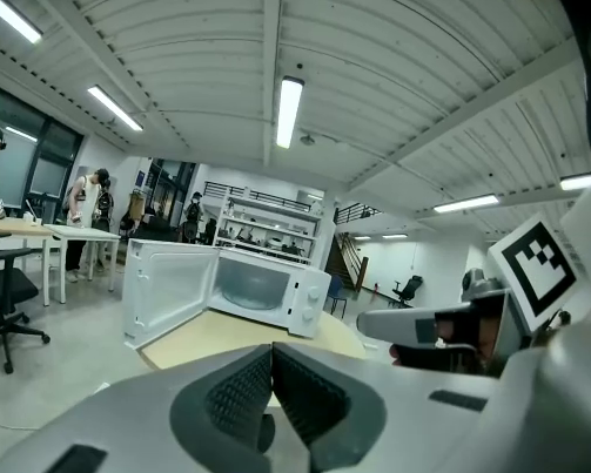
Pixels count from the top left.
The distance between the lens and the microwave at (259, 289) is 33.6 inches.
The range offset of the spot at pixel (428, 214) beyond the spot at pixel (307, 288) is 133.4 inches.
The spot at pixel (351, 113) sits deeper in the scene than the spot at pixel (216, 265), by 56.4 inches.
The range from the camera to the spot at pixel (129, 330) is 9.9 inches.
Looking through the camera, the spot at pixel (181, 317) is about 16.8 inches away.
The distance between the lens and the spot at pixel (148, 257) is 11.3 inches.
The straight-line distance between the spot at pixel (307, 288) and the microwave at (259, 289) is 13.5 inches.
